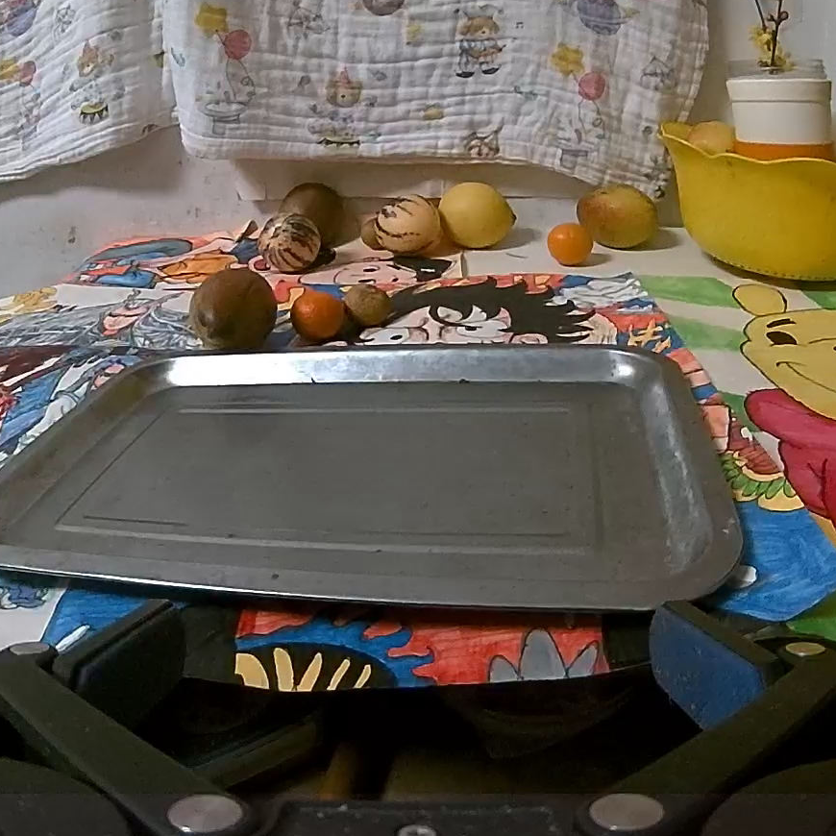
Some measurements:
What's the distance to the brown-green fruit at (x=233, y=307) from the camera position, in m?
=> approximately 0.394m
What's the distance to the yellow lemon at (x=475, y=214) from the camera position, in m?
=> approximately 0.576m
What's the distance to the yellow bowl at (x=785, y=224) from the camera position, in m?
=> approximately 0.440m
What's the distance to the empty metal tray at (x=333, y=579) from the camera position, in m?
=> approximately 0.220m
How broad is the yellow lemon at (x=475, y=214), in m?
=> approximately 0.056m
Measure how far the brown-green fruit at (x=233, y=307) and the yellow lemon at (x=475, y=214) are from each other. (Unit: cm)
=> approximately 26.1cm
